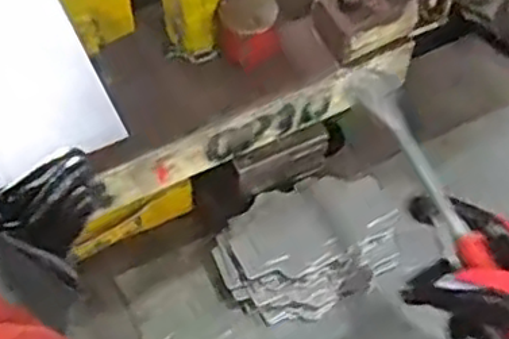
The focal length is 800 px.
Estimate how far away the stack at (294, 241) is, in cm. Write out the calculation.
Opposite edges: (210, 250), (400, 250)
Real size ≈ 14.5 cm
Apparent size = 400 − 210 = 190 px
Distance = focal length × real size ÷ apparent size = 800 × 14.5 ÷ 190 = 61.1 cm
